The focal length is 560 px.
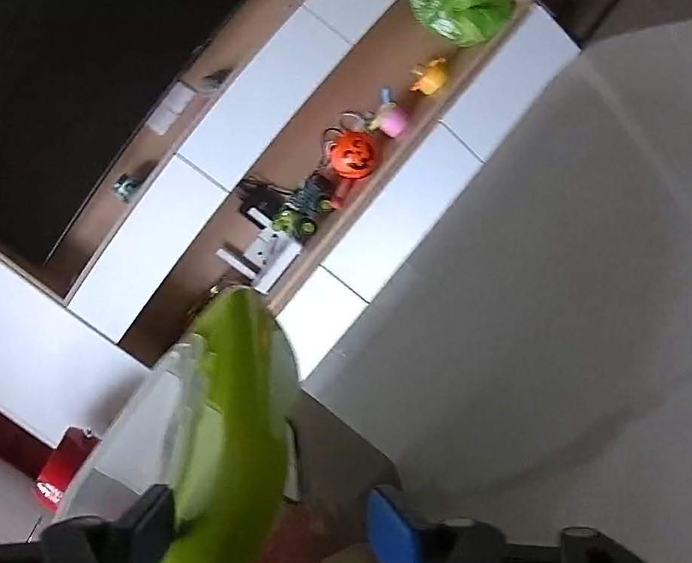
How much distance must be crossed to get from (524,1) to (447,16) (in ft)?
0.93

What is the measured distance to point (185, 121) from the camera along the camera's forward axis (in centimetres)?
163.5

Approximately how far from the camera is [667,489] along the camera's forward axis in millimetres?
212

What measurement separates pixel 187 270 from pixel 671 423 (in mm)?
1782

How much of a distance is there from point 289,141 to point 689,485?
1.76m

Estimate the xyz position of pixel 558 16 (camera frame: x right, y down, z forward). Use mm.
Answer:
(749, -931, 1682)

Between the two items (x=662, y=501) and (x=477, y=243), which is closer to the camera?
(x=662, y=501)

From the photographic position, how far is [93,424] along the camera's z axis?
1643 mm

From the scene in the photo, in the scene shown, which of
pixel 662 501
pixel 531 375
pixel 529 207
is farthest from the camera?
pixel 529 207

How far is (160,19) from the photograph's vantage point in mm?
1509

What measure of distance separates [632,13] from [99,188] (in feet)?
6.03

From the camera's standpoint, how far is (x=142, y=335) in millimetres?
1805

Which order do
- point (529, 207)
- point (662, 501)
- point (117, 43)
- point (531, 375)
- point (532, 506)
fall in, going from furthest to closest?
point (117, 43)
point (529, 207)
point (531, 375)
point (532, 506)
point (662, 501)

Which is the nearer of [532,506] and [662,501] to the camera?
[662,501]

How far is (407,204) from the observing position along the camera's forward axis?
166.8 centimetres

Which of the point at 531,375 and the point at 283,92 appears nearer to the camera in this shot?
the point at 531,375

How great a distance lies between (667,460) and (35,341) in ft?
5.71

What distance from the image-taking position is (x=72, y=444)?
1.36 meters

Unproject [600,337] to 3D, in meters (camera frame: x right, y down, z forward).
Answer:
(0.157, 0.029, 0.317)

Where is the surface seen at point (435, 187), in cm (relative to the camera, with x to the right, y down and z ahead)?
(27.2, -28.9, 167.4)

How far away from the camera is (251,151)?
1.57m

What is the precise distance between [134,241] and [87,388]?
503mm

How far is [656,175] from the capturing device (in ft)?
1.20
